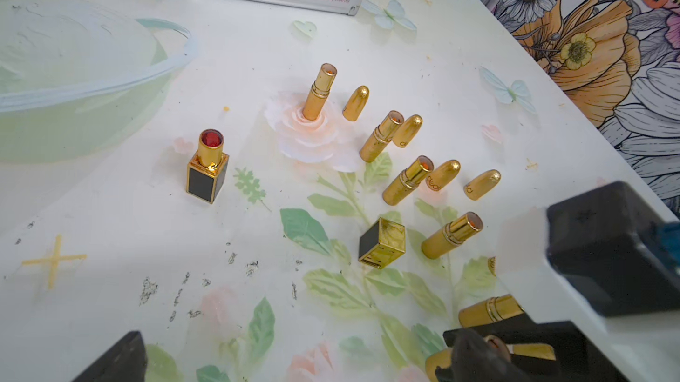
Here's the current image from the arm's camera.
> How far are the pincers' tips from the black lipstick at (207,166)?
The gap is 16.0 cm.
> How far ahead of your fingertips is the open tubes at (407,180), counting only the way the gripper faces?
19.3 cm more.
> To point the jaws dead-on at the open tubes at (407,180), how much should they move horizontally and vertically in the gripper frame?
Move the gripper 9.6 cm right and 4.9 cm down.
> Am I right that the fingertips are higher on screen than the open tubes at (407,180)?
No.
